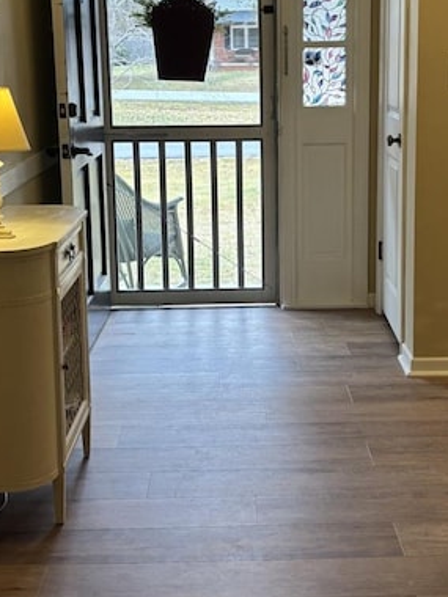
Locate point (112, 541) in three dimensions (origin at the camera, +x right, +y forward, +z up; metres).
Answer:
(-0.30, 2.51, -0.65)

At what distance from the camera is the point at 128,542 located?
8.18ft

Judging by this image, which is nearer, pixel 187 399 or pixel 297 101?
pixel 187 399

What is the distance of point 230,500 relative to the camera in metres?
2.69

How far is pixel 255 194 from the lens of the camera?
4.62 m

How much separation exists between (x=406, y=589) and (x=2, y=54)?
2119 mm

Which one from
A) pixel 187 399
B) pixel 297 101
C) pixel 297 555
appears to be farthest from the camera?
pixel 297 101

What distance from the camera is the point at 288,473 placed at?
9.32 feet

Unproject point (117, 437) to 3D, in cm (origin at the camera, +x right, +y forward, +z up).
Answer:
(-36, 314, -47)

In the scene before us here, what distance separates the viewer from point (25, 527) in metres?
2.61

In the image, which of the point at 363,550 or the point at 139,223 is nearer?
the point at 363,550

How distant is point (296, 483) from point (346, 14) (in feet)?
7.90

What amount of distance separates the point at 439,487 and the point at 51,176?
2.03 metres

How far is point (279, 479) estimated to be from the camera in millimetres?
2803

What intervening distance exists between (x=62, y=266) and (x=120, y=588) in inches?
34.2

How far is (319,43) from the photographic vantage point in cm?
425

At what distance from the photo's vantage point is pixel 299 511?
2.62 metres

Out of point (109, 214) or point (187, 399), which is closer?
point (187, 399)

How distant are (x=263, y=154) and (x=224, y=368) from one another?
4.24 ft

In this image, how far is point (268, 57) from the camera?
4361 millimetres

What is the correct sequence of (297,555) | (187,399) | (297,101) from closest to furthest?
(297,555) < (187,399) < (297,101)

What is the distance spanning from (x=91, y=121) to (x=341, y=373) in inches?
61.9

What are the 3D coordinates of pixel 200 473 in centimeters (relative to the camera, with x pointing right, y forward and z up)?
(-7, 286, -54)
